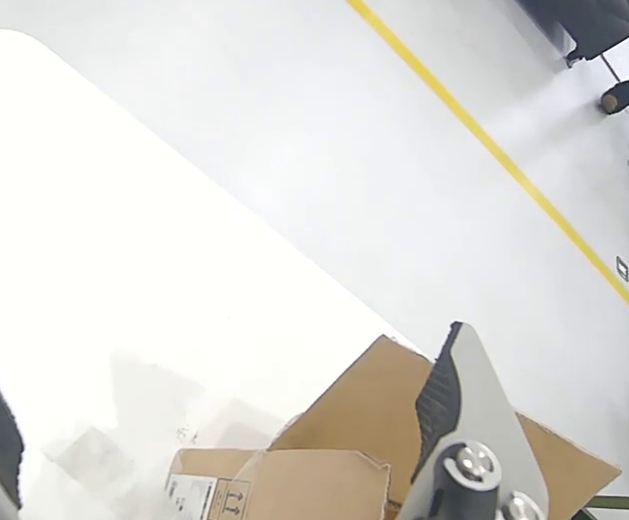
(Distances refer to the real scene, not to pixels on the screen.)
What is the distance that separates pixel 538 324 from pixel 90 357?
220.4 cm

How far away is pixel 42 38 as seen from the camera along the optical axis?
3.779 feet

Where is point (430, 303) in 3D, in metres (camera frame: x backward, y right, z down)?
(-1.839, 0.412, 0.160)

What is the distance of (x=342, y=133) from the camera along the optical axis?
181.4 centimetres

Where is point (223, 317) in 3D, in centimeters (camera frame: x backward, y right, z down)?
(-53.0, -10.1, 6.4)

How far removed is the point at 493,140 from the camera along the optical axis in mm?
2499

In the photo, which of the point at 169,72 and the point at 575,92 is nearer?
the point at 169,72

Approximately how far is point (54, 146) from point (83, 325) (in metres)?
0.192

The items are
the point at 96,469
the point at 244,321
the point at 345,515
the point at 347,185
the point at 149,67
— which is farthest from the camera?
the point at 347,185

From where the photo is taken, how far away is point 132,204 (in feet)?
1.642

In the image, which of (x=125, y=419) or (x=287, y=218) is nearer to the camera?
(x=125, y=419)

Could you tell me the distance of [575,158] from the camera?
3063 millimetres

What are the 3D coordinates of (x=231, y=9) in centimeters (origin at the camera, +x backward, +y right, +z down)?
(-163.8, -27.7, -84.3)

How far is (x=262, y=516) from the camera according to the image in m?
0.288

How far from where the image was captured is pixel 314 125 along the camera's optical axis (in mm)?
1731

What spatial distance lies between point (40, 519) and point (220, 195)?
0.397m

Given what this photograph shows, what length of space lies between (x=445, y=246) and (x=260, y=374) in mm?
1578

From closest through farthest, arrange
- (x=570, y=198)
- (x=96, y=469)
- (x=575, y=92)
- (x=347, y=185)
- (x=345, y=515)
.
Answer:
(x=345, y=515) → (x=96, y=469) → (x=347, y=185) → (x=570, y=198) → (x=575, y=92)

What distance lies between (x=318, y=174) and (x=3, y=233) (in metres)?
1.328

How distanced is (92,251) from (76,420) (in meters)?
0.169

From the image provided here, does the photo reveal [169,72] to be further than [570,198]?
No

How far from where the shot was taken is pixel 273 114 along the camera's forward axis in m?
1.614

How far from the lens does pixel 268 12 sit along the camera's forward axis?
175.6 cm
